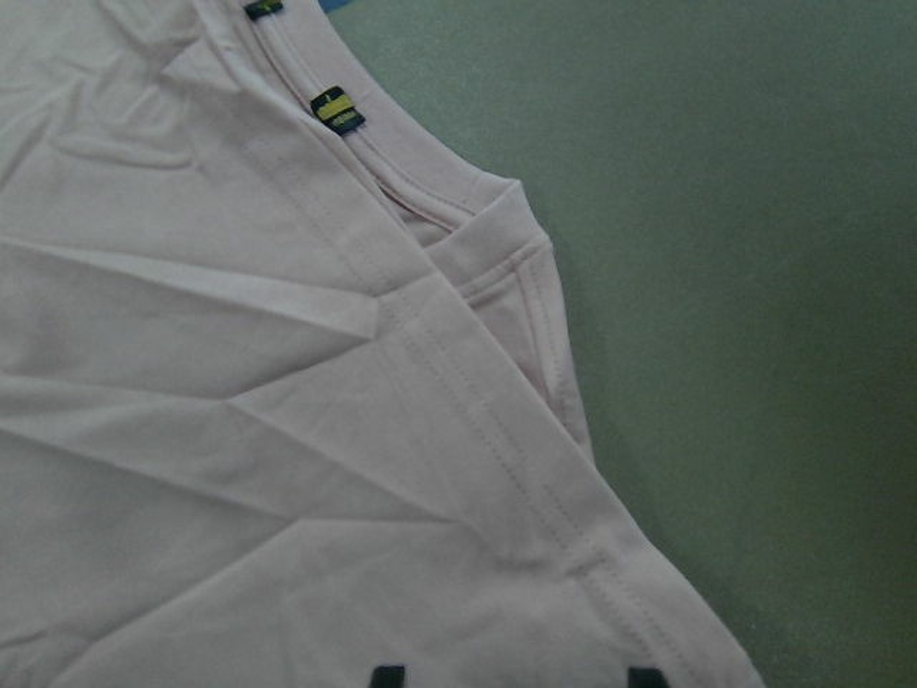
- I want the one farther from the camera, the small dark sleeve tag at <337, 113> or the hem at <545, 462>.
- the small dark sleeve tag
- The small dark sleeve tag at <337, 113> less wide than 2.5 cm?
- yes
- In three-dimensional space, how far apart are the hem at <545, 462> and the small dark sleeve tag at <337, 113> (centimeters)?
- 13.0 cm
